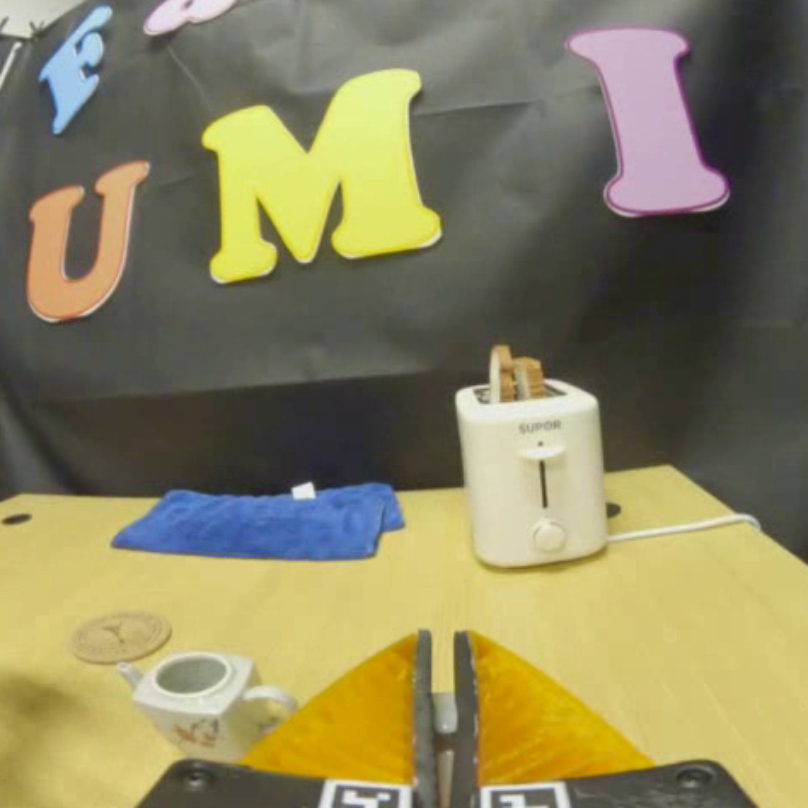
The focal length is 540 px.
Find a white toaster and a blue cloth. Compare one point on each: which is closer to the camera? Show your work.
White toaster: pixel (532, 440), depth ~ 44.6 cm
Blue cloth: pixel (220, 525), depth ~ 59.3 cm
Compare the depths: 44.6 < 59.3
Closer to the camera: white toaster
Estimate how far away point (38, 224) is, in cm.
79.7
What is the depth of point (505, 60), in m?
0.614
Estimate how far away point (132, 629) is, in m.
0.359
